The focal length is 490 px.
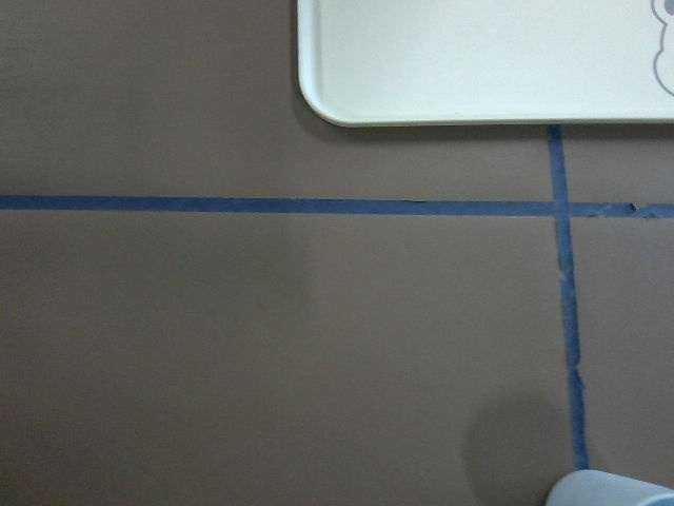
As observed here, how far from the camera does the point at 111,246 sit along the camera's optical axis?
324mm

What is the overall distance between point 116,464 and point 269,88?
0.868ft

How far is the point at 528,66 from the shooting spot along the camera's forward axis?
0.342 m

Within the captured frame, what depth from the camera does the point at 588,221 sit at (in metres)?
0.326

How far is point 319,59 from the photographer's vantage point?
1.125ft

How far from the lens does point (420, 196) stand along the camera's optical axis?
32.9 cm

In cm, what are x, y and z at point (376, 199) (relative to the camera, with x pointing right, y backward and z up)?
(2.6, -32.9, 3.8)

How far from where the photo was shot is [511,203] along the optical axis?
0.328 m

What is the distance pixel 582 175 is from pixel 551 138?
3.3 centimetres

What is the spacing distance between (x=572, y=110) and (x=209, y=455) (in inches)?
13.01

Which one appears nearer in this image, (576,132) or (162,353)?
(162,353)

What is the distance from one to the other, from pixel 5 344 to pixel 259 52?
25.8 cm

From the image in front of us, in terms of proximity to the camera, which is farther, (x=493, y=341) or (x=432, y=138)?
(x=432, y=138)

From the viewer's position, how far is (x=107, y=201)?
1.078ft

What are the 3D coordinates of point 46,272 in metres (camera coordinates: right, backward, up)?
(-0.191, -0.321, -0.011)

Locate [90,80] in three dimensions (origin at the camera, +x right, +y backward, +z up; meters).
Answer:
(-0.173, -0.342, 0.123)

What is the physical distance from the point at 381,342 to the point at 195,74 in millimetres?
225

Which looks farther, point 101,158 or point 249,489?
point 101,158

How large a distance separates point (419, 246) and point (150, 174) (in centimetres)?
18.8

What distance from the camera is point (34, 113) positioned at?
338 millimetres

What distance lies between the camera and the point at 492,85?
339 millimetres
